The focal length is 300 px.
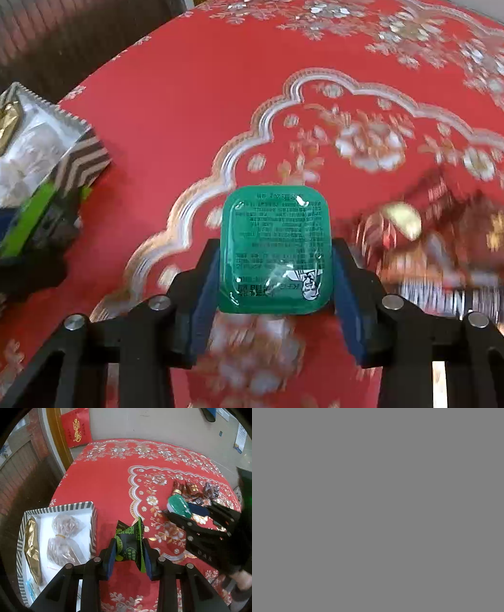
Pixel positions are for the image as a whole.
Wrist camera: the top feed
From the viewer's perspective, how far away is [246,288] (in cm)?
10.6

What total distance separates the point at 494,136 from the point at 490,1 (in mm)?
319

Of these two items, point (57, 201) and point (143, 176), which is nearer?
point (57, 201)

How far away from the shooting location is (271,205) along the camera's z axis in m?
0.117

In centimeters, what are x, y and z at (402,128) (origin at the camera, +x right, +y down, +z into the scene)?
(10.8, -5.3, 18.9)

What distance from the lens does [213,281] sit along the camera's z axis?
3.90 inches

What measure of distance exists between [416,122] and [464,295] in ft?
0.432

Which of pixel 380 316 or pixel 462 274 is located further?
pixel 462 274

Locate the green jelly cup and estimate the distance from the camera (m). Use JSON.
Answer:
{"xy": [275, 248], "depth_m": 0.110}

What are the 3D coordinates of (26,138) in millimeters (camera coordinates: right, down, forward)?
(-190, -48, 191)

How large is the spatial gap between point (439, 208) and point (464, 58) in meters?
0.211

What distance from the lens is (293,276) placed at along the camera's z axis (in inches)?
4.14

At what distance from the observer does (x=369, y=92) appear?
0.693 feet

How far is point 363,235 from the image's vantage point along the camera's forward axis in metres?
0.145

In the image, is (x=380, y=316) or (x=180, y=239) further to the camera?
(x=180, y=239)

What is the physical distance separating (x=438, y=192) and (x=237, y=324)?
135mm

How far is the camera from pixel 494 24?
10.52 inches

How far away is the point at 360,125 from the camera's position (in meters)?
0.195
